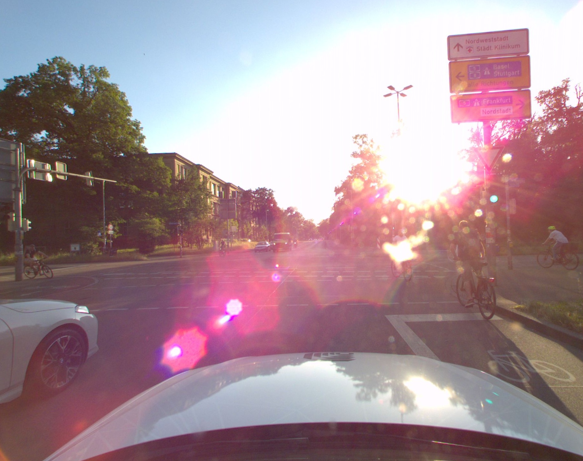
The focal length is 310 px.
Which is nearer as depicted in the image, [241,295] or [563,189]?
[241,295]

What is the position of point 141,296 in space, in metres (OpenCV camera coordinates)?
(-4.27, 1.89, 9.36)

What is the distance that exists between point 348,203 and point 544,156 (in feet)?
101

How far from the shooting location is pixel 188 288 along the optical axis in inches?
410

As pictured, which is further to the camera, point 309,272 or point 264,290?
point 309,272

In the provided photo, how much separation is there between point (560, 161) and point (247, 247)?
156 ft

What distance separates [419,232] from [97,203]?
4531cm

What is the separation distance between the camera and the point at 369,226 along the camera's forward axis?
43.9 meters

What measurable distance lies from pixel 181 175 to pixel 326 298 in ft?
145

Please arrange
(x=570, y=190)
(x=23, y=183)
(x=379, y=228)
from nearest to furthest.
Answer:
(x=23, y=183), (x=570, y=190), (x=379, y=228)

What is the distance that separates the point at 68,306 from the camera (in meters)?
3.65

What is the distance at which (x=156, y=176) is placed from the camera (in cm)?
5562

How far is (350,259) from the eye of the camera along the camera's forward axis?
19.8 m

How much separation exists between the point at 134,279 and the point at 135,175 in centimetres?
3497

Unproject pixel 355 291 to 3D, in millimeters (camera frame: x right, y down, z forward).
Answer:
(1850, 1702, 8520)

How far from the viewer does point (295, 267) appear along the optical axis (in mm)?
15852

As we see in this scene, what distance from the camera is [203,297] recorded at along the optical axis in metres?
8.56

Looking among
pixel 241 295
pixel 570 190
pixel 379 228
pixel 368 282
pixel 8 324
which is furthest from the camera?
pixel 379 228

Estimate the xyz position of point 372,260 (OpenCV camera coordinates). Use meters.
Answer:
(5.14, 1.87, 18.85)

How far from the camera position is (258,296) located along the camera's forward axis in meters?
8.33

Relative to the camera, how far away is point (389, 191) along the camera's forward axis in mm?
40142

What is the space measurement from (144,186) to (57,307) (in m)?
56.6

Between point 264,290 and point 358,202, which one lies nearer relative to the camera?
point 264,290
